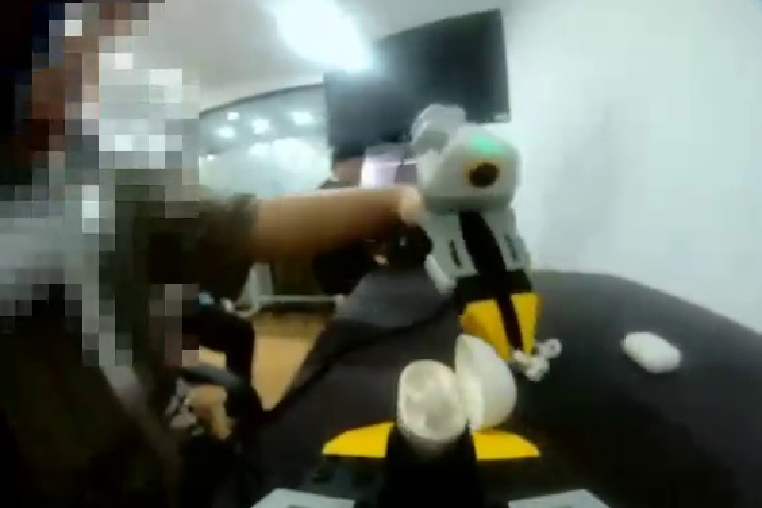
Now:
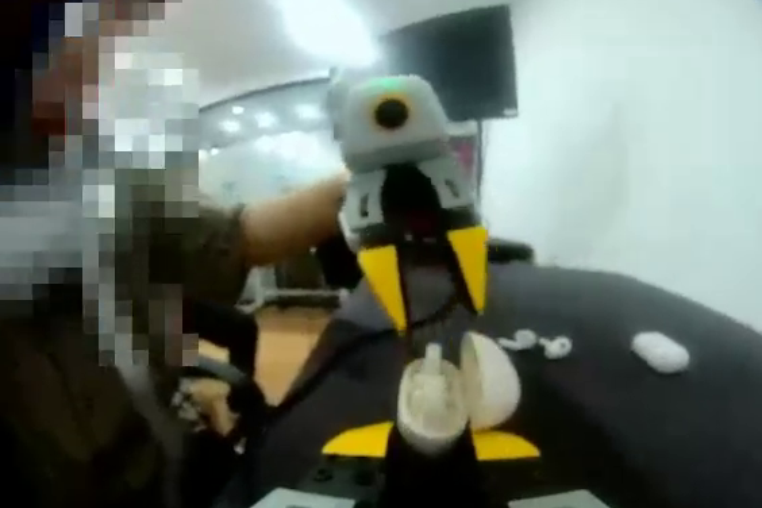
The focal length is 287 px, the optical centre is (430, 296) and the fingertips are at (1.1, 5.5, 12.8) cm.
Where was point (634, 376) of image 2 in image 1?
[626, 376]
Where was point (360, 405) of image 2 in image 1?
[356, 406]
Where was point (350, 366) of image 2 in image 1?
[347, 369]
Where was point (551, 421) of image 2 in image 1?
[547, 421]
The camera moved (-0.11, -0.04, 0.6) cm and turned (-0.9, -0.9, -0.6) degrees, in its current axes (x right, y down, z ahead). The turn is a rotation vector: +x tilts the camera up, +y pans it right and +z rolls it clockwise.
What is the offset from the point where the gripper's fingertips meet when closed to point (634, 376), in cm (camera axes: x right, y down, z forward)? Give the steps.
In image 1: (626, 376)
Lens distortion: too large to triangulate
Estimated depth ≈ 17.7 cm
Right of the camera ≈ 16.1 cm
Down from the camera ≈ 6.2 cm
From the fingertips = (right, down, depth) − fingertips = (16.1, 6.2, 17.7) − (1.1, 5.5, 12.8) = (15.0, 0.7, 4.9) cm
Is that point where the fingertips would close? no
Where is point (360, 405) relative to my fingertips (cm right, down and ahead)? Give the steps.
In image 1: (356, 406)
Lens distortion: small
With the camera's turn undone = (356, 406) rotated by (0.9, 0.9, 0.6) degrees = (360, 400)
Shift in y = 400 − 405 = -5 px, too small to triangulate
Estimated depth ≈ 15.1 cm
Right of the camera ≈ -4.0 cm
Down from the camera ≈ 6.2 cm
From the fingertips = (right, down, depth) − fingertips = (-4.0, 6.2, 15.1) − (1.1, 5.5, 12.8) = (-5.1, 0.7, 2.3) cm
Is that point where the fingertips would close? no
